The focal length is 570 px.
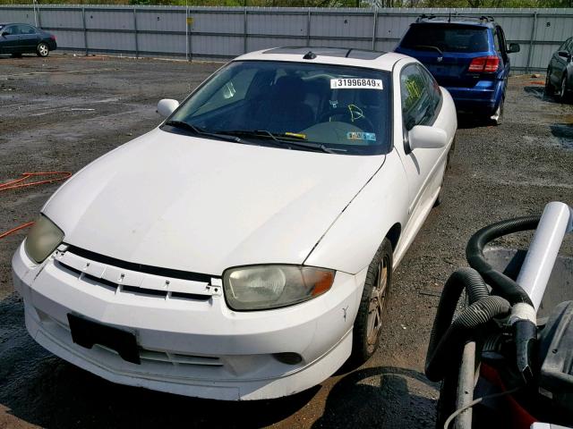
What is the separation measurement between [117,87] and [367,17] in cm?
1068

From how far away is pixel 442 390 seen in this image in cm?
190

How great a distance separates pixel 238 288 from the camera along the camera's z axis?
238cm

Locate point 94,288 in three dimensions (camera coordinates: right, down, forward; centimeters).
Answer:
(-82, 32, 243)

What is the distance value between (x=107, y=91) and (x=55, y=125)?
476 centimetres

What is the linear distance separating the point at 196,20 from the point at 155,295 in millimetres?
23660

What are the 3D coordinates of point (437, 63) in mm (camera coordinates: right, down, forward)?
(2407, -2407, 9062)

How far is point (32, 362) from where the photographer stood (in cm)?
304

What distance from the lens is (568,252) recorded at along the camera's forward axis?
15.0ft

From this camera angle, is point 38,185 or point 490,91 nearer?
point 38,185

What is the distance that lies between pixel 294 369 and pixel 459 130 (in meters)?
7.75

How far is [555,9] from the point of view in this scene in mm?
19375

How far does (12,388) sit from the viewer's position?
2.82 meters

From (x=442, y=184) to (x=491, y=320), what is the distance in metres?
4.38

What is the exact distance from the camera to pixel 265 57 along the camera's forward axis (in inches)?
169

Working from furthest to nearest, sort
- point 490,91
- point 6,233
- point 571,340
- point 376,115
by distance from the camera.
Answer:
point 490,91 > point 6,233 > point 376,115 > point 571,340

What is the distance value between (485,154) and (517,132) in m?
1.87

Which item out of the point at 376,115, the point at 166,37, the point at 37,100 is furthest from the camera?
the point at 166,37

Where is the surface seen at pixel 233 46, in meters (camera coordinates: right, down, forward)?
(-2.22, -7.03, 23.67)

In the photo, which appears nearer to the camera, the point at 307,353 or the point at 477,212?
the point at 307,353

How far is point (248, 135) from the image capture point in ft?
11.9

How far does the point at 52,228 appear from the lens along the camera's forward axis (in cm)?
279

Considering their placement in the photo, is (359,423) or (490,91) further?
(490,91)
